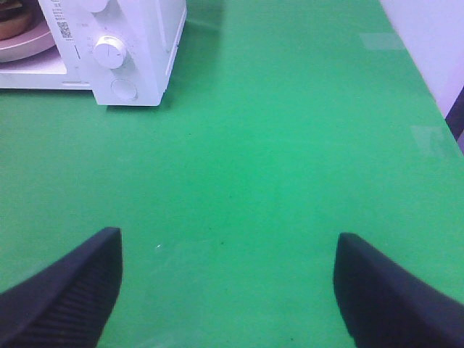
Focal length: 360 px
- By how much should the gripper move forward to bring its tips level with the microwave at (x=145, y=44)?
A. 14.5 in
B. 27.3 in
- A
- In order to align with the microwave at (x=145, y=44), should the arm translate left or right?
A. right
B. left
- B
